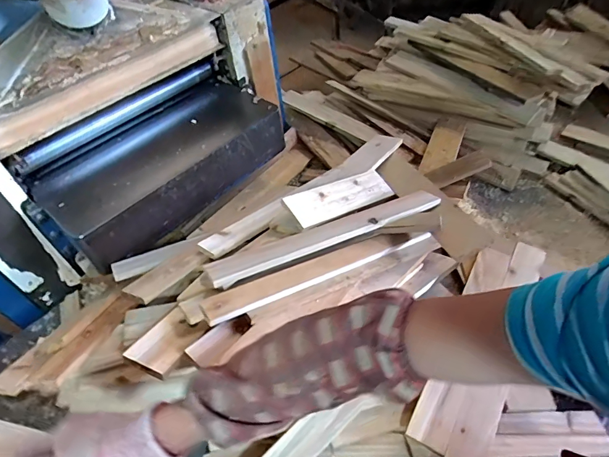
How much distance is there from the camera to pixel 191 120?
94.6 cm

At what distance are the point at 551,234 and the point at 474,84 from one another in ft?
1.426

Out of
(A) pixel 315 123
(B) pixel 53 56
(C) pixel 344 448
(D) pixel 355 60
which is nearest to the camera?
(C) pixel 344 448

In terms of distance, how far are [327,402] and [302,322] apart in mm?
77

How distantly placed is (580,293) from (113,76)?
0.875 metres

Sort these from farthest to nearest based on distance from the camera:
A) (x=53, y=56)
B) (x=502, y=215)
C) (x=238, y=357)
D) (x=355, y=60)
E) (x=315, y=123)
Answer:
1. (x=355, y=60)
2. (x=315, y=123)
3. (x=502, y=215)
4. (x=53, y=56)
5. (x=238, y=357)

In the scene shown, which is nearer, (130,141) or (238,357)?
(238,357)

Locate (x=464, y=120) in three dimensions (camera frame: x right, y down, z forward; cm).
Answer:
(44.1, -29.7, 110.1)

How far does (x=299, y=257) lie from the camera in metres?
0.716

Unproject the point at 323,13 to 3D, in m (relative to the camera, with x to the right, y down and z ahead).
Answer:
(0.123, -1.356, 2.528)

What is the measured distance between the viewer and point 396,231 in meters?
0.770

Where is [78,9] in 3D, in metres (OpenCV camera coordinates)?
(-0.396, -0.383, 0.700)

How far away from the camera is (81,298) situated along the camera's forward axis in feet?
3.070

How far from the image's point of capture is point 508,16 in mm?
1427

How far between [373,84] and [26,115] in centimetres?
88.5

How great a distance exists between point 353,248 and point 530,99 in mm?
642

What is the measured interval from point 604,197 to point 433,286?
0.555 meters

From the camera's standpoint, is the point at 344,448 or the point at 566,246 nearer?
the point at 344,448

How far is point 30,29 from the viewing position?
0.774m

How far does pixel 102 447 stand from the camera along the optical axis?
34.9 centimetres

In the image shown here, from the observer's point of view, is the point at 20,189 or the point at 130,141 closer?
the point at 20,189

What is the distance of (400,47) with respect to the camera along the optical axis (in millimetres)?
1279

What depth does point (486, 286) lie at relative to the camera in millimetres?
778
